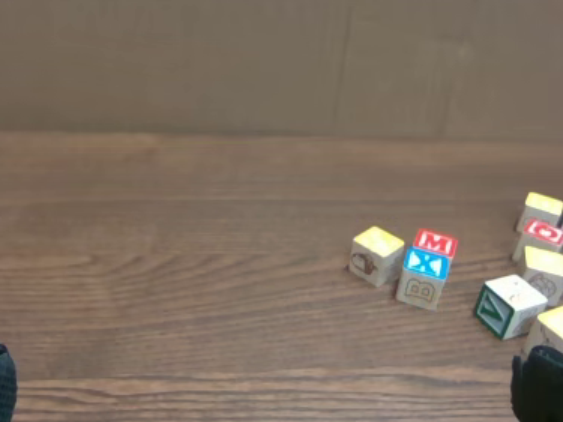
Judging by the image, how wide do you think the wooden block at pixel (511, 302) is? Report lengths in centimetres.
About 3.9 cm
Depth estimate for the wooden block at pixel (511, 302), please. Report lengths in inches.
About 12.8 in
